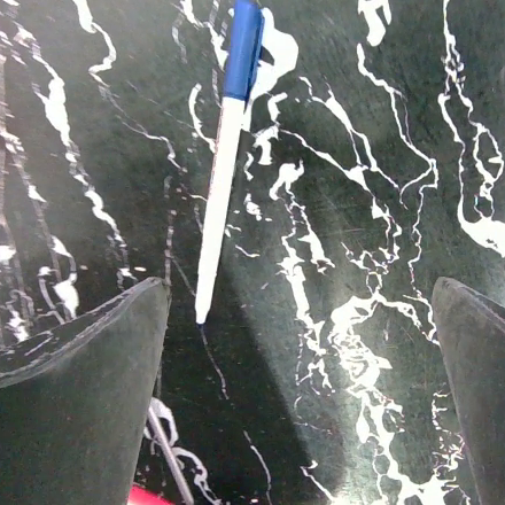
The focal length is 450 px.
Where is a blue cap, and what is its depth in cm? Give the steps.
Location: (242, 52)
Opposite edges: (237, 98), (251, 1)
Size in the image = sqrt((251 - 237)^2 + (98 - 1)^2) = 98 px
Actual size: about 4.4 cm
Distance = focal length * actual size / size in the image = 450 * 4.4 / 98 = 20.2 cm
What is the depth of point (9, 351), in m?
0.09
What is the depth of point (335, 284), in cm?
23.3
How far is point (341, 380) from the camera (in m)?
0.24
